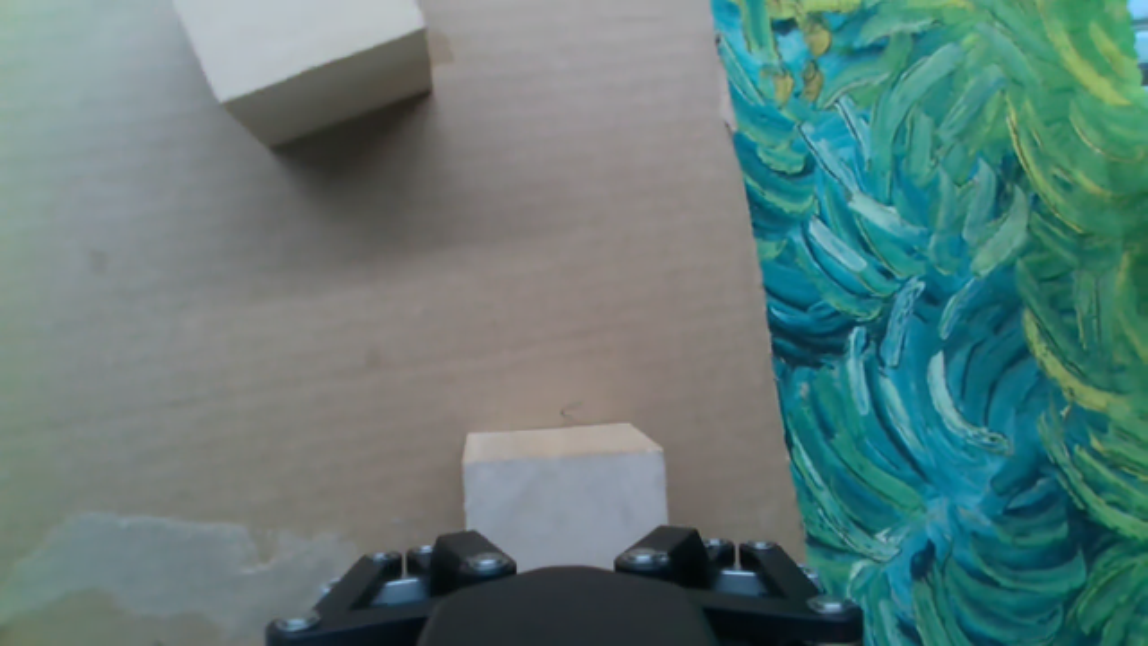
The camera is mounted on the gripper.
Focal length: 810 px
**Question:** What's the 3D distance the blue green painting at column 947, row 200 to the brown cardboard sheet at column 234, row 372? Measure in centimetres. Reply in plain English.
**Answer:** It's about 27.7cm.

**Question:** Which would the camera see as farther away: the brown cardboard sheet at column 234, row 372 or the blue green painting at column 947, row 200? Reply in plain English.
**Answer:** The blue green painting is deeper.

